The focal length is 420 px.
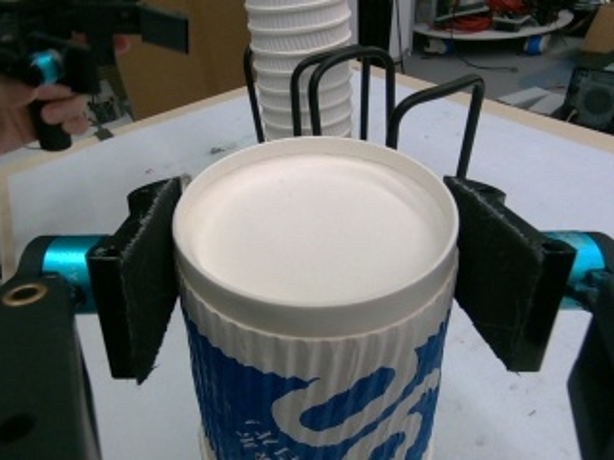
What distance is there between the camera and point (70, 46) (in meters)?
0.197

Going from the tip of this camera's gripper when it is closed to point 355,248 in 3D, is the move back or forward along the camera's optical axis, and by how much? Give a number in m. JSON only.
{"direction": "back", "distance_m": 0.030}

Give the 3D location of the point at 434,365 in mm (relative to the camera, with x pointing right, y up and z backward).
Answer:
(27, -28, -90)

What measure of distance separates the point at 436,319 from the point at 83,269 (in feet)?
0.222

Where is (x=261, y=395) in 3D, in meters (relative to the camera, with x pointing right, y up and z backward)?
(-0.009, -0.031, -0.078)

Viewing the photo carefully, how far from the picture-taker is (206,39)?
1761 millimetres

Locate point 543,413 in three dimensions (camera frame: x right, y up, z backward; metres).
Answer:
(0.117, -0.091, -0.214)

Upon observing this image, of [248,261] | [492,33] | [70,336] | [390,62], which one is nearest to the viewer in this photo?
[70,336]

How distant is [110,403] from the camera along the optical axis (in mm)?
232

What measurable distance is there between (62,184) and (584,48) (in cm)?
261.9

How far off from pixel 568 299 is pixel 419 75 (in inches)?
101.34

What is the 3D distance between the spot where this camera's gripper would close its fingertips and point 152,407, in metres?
0.173

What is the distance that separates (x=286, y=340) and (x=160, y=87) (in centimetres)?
197.6

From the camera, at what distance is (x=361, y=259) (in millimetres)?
80

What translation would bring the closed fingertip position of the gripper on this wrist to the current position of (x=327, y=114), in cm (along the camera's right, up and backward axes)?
(1.4, 9.7, -21.4)

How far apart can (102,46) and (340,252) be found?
0.281 m

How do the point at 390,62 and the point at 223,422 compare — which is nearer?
the point at 223,422

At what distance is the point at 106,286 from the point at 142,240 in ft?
0.037

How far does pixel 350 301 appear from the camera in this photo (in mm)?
68

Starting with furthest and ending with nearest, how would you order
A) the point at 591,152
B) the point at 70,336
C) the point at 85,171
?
the point at 85,171 → the point at 591,152 → the point at 70,336

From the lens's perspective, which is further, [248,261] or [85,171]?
[85,171]

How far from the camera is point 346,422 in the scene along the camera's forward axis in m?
0.081

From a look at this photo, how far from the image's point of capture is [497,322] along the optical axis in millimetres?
85

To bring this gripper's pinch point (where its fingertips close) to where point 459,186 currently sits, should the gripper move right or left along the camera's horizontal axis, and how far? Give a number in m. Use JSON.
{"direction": "right", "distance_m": 0.034}

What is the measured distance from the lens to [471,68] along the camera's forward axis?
245.6 centimetres

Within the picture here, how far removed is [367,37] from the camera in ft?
4.508
